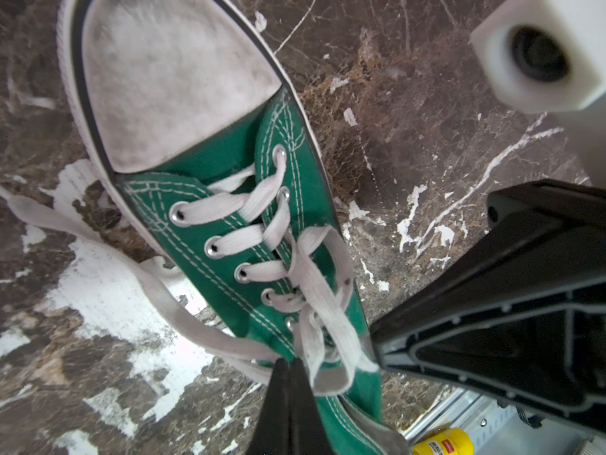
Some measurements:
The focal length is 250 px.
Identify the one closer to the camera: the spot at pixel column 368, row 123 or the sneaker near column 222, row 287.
The sneaker near column 222, row 287 is in front.

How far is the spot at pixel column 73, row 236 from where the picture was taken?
Estimated at 11cm.

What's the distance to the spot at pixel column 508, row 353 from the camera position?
It's about 11cm away.

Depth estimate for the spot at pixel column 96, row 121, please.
The spot at pixel column 96, row 121 sits about 8cm away.

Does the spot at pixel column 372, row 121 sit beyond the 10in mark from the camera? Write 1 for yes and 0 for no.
0

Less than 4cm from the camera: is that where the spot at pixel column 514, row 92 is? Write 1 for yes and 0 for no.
0

